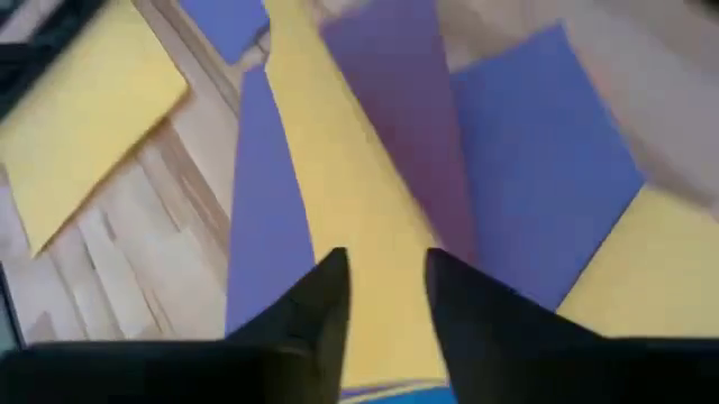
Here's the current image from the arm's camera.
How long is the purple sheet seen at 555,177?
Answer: About 18.3 centimetres.
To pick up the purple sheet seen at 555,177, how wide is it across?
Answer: About 11.7 centimetres.
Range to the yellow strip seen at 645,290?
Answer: About 24.7 centimetres.
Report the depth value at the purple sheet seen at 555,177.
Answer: About 27.7 centimetres.
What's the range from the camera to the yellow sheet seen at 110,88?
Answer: About 46.6 centimetres.
